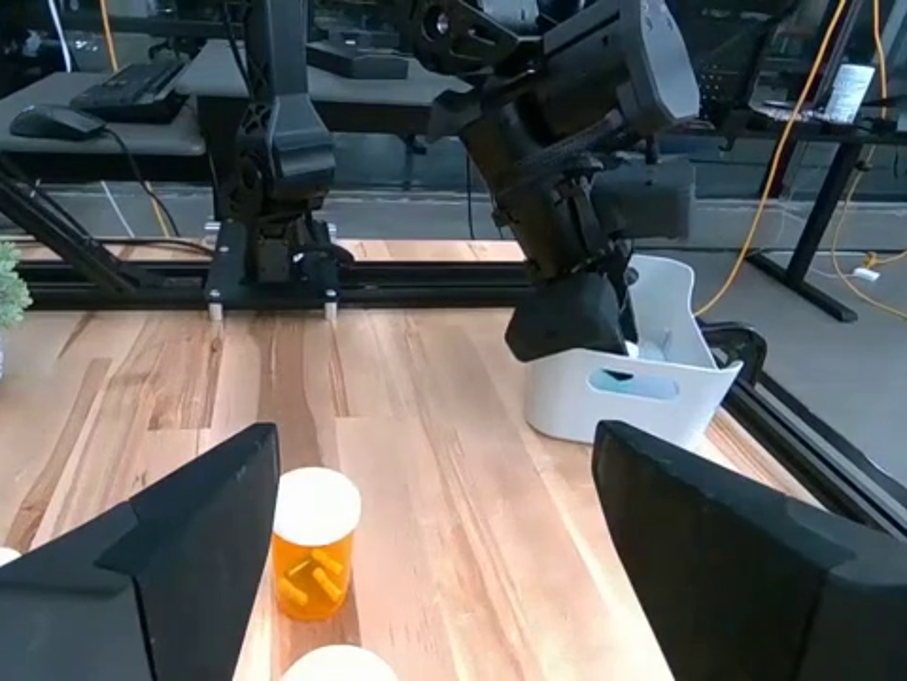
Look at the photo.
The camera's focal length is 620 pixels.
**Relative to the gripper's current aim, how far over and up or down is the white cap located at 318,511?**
left 4.5 centimeters / down 12.2 centimeters

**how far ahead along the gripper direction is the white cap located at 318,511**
14.8 centimeters

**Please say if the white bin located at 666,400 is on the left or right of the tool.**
right

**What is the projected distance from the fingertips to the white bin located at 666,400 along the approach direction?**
27.9 centimeters

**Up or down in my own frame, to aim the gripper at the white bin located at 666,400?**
down

